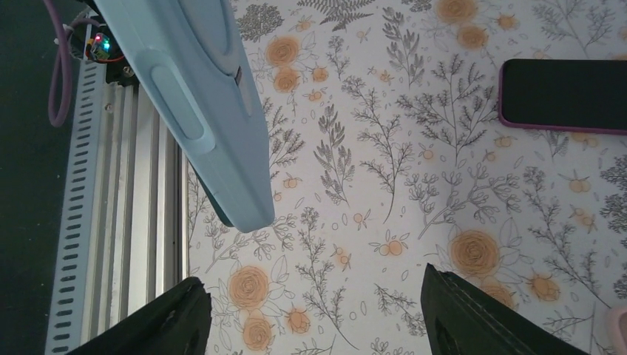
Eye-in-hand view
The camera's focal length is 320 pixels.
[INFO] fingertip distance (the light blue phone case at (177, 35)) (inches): 3
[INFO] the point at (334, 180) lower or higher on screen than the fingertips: higher
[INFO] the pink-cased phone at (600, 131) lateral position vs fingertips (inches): 9 to the right
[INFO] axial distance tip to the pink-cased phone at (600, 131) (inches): 8
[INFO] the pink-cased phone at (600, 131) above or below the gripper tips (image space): above
